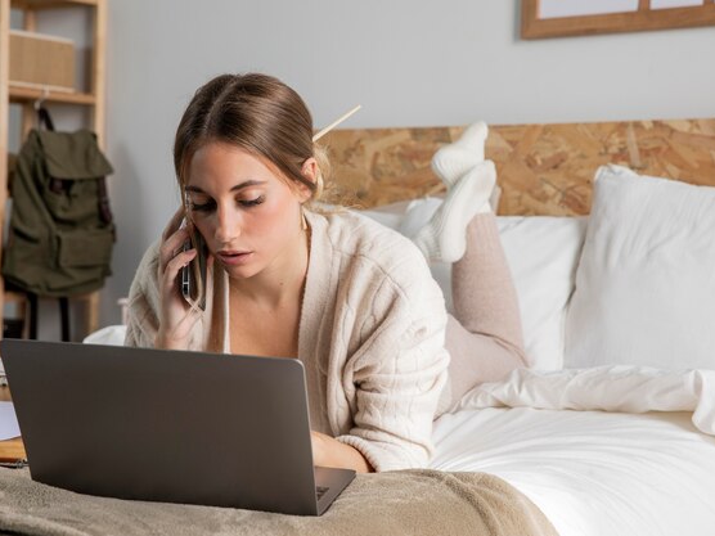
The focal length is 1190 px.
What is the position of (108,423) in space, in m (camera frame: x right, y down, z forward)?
(-0.24, 0.15, 1.14)

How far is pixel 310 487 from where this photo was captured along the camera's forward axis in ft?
3.69

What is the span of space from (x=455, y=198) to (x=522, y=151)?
48 centimetres

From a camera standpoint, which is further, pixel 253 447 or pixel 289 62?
pixel 289 62

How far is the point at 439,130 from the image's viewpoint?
2.91 m

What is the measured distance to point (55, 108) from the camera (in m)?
3.88

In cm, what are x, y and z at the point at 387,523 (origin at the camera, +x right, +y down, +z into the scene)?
(3, 25, 116)

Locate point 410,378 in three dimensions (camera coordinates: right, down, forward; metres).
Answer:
(0.07, 0.14, 1.54)

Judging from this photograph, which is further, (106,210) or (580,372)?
(106,210)

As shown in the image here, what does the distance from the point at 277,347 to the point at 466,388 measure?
1.93 ft

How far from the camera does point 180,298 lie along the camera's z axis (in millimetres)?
1624

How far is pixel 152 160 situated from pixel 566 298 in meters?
1.62

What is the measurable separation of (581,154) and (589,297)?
0.50 meters

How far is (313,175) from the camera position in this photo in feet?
5.30

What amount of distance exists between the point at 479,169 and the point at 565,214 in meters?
0.42

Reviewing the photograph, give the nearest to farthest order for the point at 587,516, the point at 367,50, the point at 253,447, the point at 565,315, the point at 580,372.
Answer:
1. the point at 253,447
2. the point at 587,516
3. the point at 580,372
4. the point at 565,315
5. the point at 367,50

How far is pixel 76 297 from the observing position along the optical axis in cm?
372

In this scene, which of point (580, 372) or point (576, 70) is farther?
point (576, 70)

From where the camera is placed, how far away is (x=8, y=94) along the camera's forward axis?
3528mm

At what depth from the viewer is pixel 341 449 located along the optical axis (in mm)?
1447

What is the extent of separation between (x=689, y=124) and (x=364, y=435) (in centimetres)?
138

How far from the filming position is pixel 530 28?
2830 millimetres

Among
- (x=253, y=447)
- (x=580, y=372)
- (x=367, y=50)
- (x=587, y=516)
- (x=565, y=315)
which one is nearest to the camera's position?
(x=253, y=447)
